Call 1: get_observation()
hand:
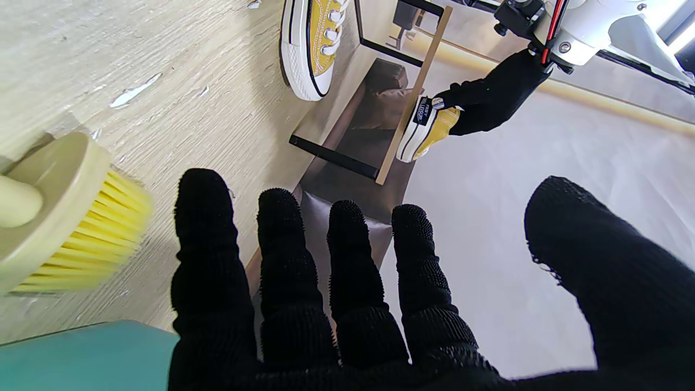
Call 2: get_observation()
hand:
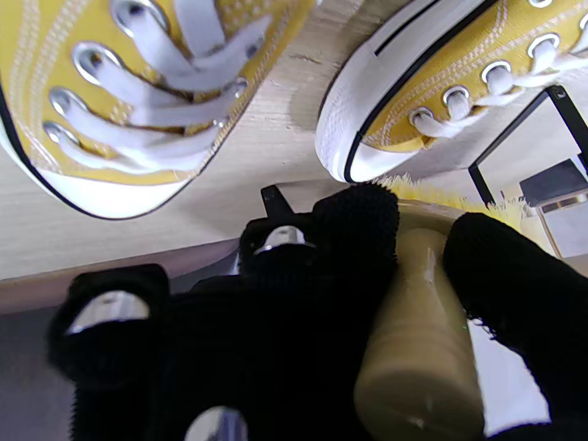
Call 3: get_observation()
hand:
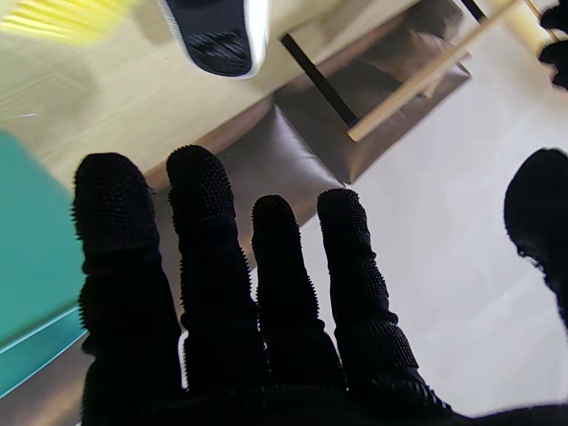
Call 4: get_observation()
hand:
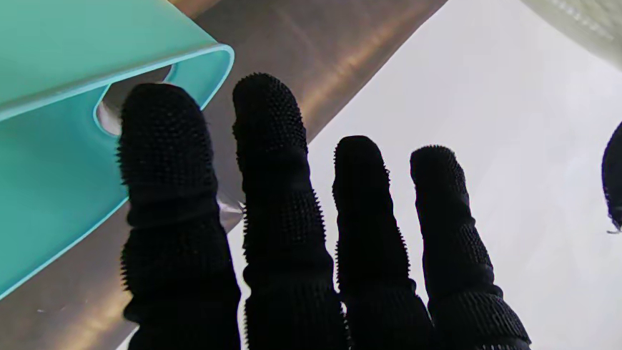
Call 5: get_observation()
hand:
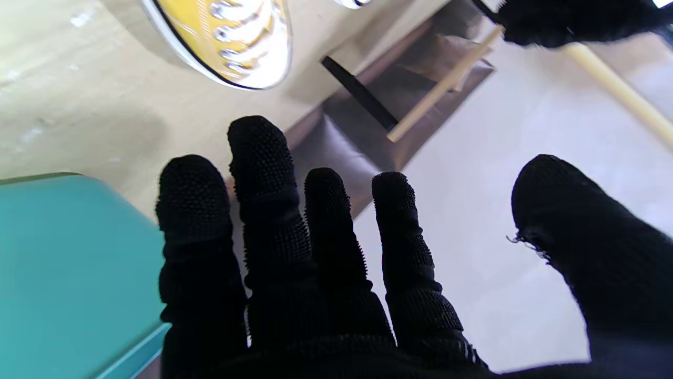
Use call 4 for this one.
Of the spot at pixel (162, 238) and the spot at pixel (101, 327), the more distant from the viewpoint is the spot at pixel (101, 327).
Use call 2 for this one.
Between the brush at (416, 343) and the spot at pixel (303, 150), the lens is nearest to the brush at (416, 343).
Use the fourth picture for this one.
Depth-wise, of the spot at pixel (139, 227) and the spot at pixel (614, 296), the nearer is the spot at pixel (139, 227).
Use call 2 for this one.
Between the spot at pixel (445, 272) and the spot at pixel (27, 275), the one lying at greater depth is the spot at pixel (27, 275).
